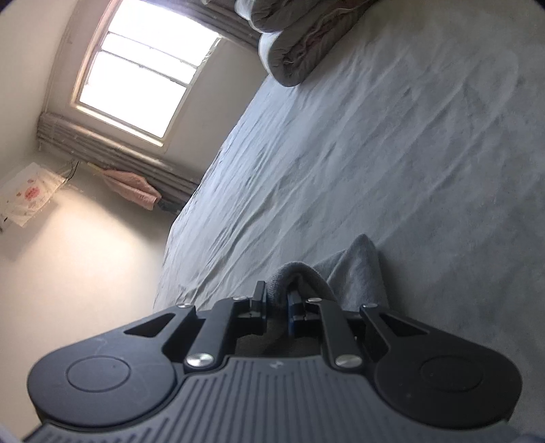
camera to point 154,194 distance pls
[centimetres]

230.5

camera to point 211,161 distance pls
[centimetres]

245.9

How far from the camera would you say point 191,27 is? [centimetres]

174.1

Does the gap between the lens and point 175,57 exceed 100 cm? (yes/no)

Yes

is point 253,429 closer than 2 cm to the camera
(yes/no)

No

